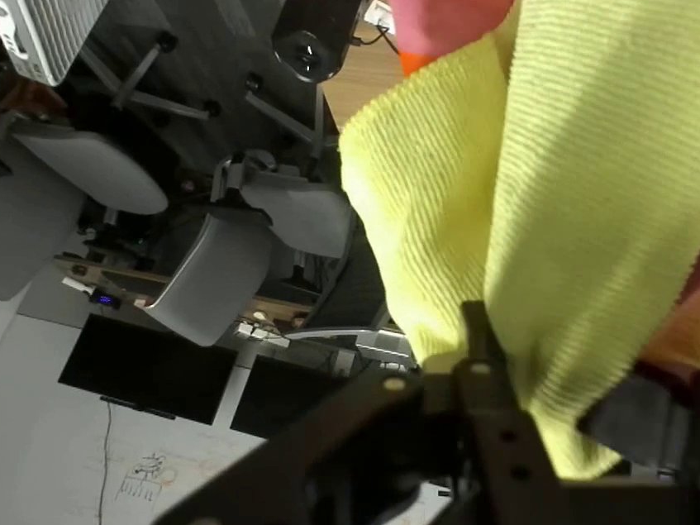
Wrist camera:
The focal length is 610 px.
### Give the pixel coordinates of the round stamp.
Round stamp not found.

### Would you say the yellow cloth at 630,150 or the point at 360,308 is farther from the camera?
The point at 360,308.

